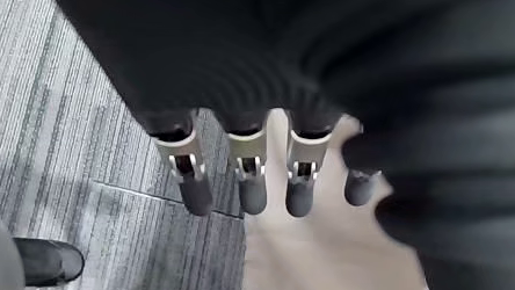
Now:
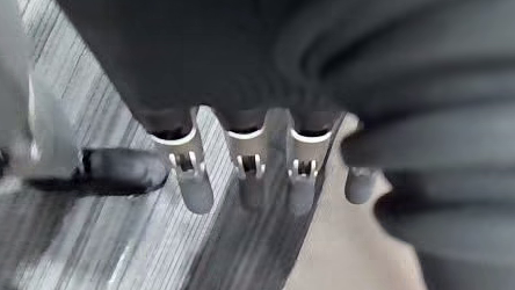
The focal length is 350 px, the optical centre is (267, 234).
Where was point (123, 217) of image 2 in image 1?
out of view
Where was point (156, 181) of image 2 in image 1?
[74, 268]
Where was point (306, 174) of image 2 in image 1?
on the gripper
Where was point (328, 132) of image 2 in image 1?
on the gripper
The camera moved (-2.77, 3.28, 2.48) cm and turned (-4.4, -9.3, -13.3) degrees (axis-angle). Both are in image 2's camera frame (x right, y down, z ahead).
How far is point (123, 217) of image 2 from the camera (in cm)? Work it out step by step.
Same point in image 1: out of view, so can't triangulate
Depth by eye ~ 54.9 cm
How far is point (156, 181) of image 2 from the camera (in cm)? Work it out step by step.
Same point in image 1: (74, 268)
Lens distortion: small
Without the rotation = (74, 268) rotated by (4.4, 9.3, 13.3) degrees = (143, 204)
Disparity in y = 204 - 181 = 23 px
Pixels from centre = 204 - 234 = -30 px
Depth = (focal length * move down - pixels from centre * move ahead) / disparity = (350 * 3.28 - (-30) * 2.48) / 23 = (1148 - (-74.4)) / 23 = 1222.4 / 23 = 53.1 cm
